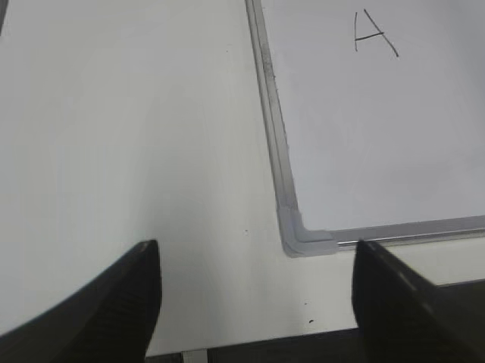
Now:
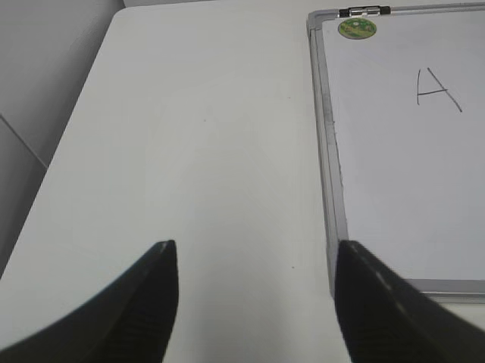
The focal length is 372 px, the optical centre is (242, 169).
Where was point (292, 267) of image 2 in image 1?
[245, 232]
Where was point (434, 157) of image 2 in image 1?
[372, 107]
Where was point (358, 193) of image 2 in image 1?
[302, 151]
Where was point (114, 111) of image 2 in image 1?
[36, 82]
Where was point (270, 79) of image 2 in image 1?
[206, 32]
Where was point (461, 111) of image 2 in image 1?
[397, 56]
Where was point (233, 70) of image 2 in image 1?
[163, 24]
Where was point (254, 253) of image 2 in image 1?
[207, 223]
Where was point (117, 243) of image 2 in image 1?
[64, 231]
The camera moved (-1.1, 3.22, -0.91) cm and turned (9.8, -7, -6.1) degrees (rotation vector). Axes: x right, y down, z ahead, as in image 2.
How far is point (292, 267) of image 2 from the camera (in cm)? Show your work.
In image 1: (245, 232)
Lens distortion: small
Without the rotation = (245, 232) rotated by (-9.8, 7, 6.1) degrees = (281, 303)
Shift in y = 303 - 267 = 36 px
Pixels from centre = 303 - 169 = 134 px
Depth = (focal length * move down - pixels from centre * move ahead) / shift = (372 * 3.22 - 134 * (-0.91)) / 36 = (1197.84 - (-121.94)) / 36 = 1319.78 / 36 = 36.7 cm
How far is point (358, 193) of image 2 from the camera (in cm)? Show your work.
In image 1: (302, 151)
Lens distortion: small
Without the rotation = (302, 151) rotated by (-9.8, 7, 6.1) degrees = (349, 224)
Shift in y = 224 - 193 = 31 px
Pixels from centre = 224 - 169 = 55 px
Depth = (focal length * move down - pixels from centre * move ahead) / shift = (372 * 3.22 - 55 * (-0.91)) / 31 = (1197.84 - (-50.05)) / 31 = 1247.89 / 31 = 40.3 cm
